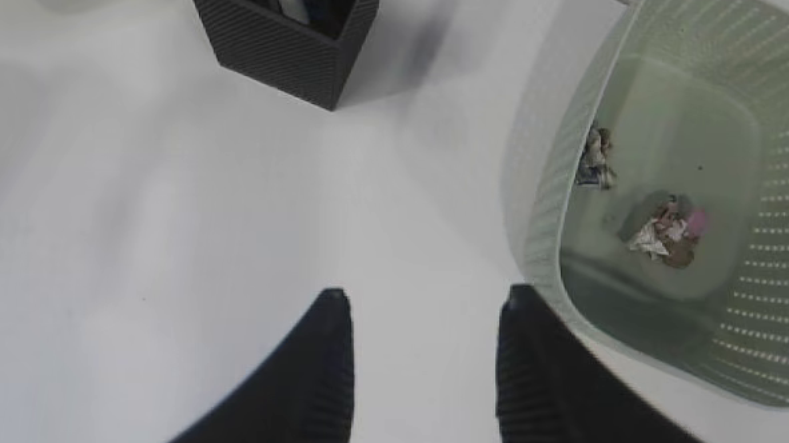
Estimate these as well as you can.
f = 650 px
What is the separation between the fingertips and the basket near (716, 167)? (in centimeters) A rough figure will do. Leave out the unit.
34

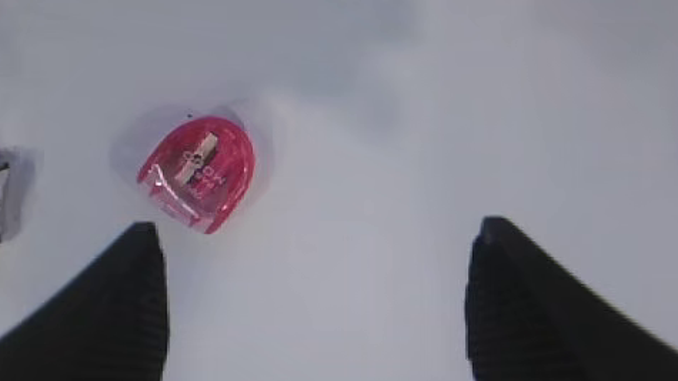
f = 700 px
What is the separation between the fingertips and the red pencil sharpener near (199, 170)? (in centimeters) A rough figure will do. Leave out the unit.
14

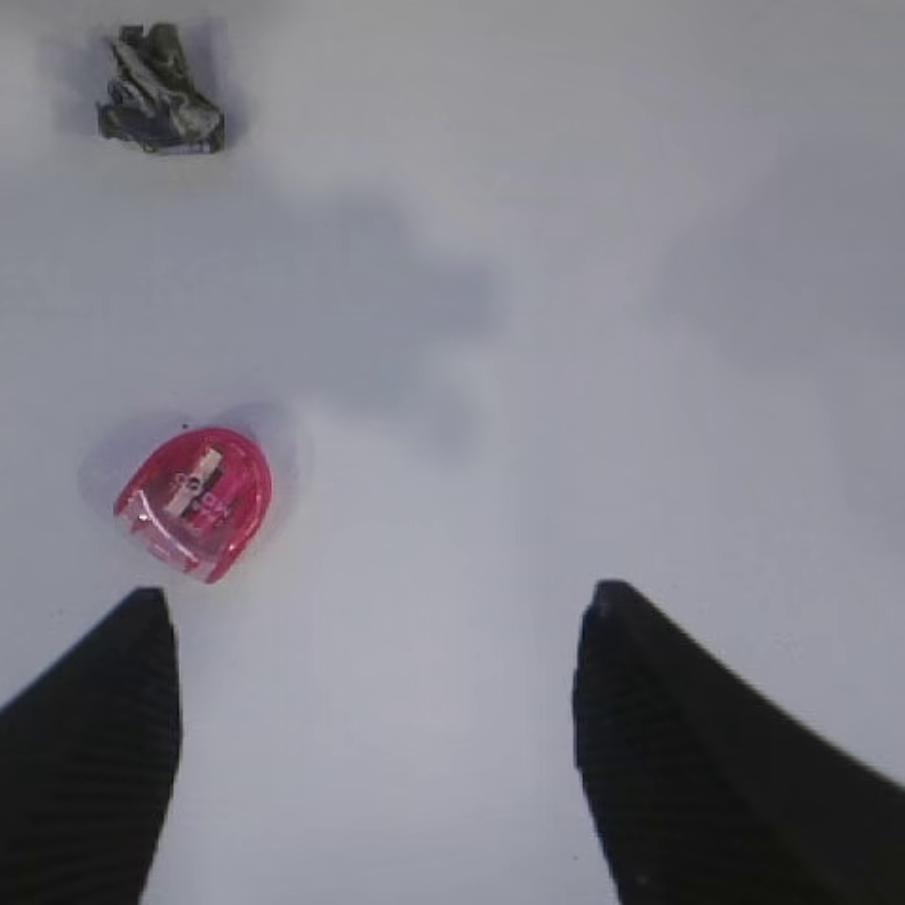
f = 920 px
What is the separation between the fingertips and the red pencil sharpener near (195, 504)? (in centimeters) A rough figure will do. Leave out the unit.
14

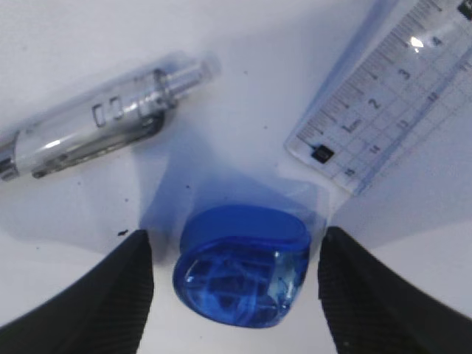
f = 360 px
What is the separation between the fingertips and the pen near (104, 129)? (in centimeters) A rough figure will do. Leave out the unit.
6

